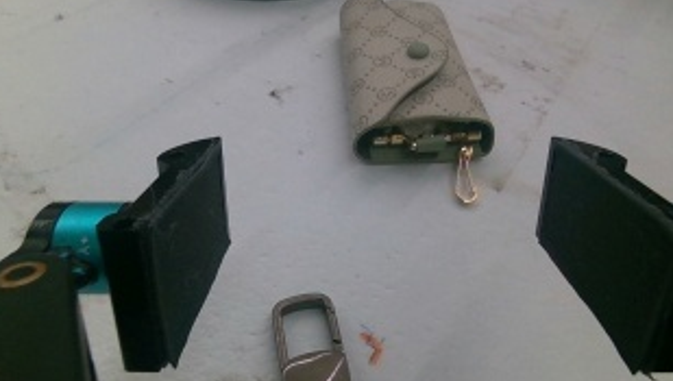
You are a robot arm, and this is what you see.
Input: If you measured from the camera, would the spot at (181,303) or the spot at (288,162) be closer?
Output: The spot at (181,303).
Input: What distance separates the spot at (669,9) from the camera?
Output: ~314 mm.
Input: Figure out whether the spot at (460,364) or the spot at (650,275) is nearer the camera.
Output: The spot at (650,275).
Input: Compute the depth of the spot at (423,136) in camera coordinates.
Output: ~205 mm.
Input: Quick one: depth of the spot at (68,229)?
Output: ~79 mm.
